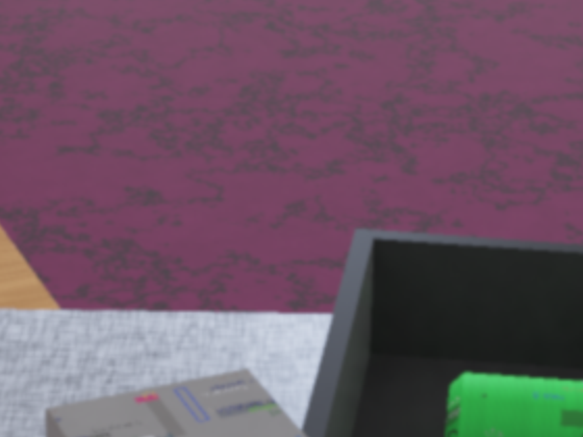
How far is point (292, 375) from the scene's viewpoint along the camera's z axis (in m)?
1.086

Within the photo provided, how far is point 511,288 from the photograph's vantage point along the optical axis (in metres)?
1.075

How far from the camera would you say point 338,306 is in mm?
997

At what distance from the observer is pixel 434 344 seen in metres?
1.096
